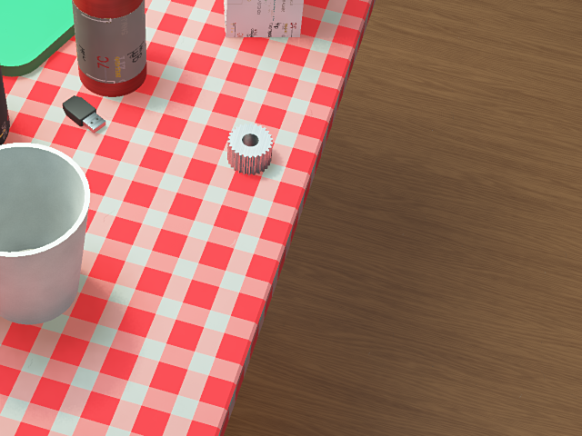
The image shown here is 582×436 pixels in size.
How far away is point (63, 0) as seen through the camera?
3.225 feet

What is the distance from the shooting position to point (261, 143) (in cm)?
89.2

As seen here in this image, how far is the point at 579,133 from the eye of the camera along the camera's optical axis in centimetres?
176.8

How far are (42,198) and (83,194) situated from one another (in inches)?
2.09

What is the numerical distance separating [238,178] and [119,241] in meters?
0.098

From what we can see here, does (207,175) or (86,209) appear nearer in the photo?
(86,209)

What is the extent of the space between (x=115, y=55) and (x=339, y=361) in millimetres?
710

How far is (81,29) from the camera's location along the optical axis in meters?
0.888

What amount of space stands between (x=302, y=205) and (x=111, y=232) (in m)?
0.139

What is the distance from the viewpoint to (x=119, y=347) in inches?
31.86

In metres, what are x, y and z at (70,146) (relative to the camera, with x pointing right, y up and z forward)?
(-0.157, 0.051, 0.904)

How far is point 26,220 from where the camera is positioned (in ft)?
2.707

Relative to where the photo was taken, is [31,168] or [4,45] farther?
[4,45]

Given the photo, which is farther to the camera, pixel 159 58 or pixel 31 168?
pixel 159 58

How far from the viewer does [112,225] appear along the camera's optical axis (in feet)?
2.839

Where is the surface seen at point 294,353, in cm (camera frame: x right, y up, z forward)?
(0.4, -16.3, 152.5)

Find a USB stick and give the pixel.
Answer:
(83, 113)

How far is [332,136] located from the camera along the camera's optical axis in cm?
173.2
